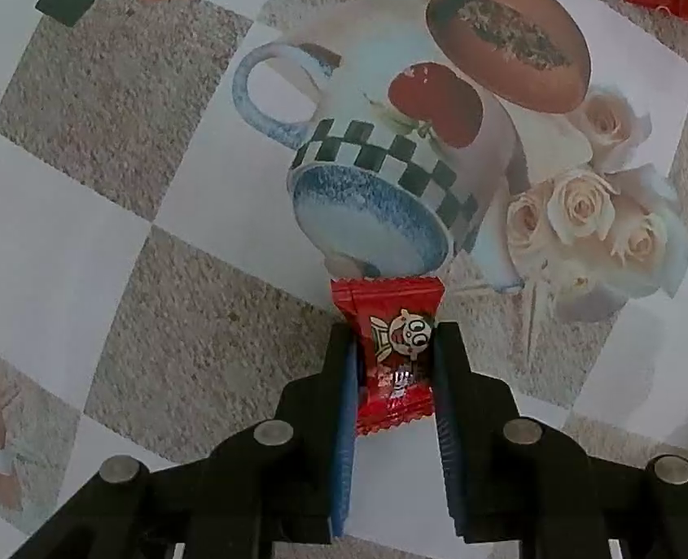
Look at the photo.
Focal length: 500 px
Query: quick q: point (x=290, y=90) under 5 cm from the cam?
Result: no
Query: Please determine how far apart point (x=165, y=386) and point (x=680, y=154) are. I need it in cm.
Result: about 17.1 cm
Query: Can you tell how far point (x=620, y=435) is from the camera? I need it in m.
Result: about 0.140 m
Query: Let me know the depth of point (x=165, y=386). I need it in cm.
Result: about 13.1 cm
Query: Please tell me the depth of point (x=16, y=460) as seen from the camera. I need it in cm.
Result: about 13.1 cm
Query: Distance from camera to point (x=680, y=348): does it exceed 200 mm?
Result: no
